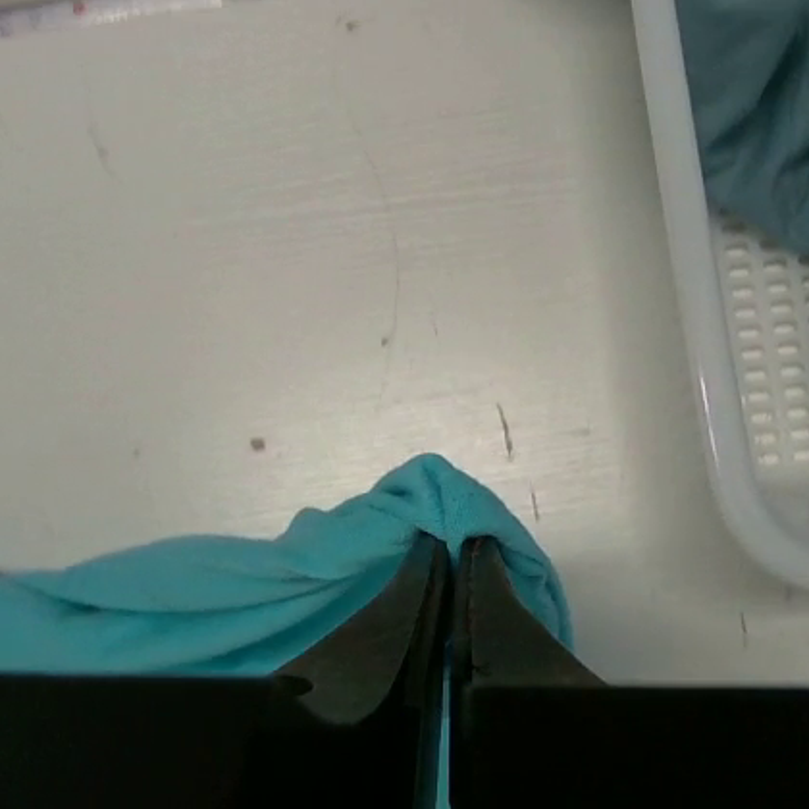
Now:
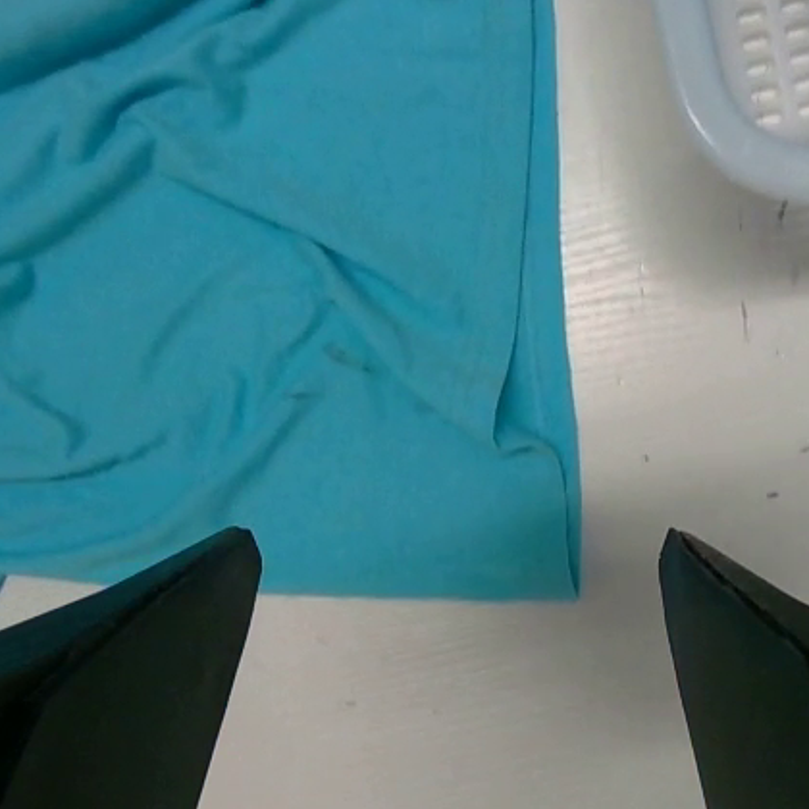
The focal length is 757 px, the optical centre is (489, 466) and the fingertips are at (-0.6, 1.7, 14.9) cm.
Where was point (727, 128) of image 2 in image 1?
[757, 528]
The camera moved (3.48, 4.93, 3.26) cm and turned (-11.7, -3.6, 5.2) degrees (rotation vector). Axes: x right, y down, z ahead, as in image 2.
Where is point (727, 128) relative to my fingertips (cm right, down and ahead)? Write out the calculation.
Match in image 1: (757, 528)
Lens distortion: small
Without the rotation = (757, 528) rotated by (11.7, 3.6, -5.2) degrees = (812, 345)
Disparity in y = 345 - 128 = 217 px
Pixels from centre = 345 - 466 = -121 px
Depth = (focal length * move down - pixels from centre * move ahead) / disparity = (757 * 4.93 - (-121) * 3.26) / 217 = (3732.01 - (-394.46)) / 217 = 4126.47 / 217 = 19.0 cm
Right of the camera = (x - centre x) * depth / focal length = (727 - 489) * 19.0 / 757 = 6.0 cm
Down from the camera = (y - centre y) * depth / focal length = (128 - 466) * 19.0 / 757 = -8.5 cm
Offset = (right, down, depth) - fingertips = (6.0, -8.5, 19.0) - (-0.6, 1.7, 14.9) = (6.6, -10.2, 4.1) cm
Would the fingertips close on that exact spot? no
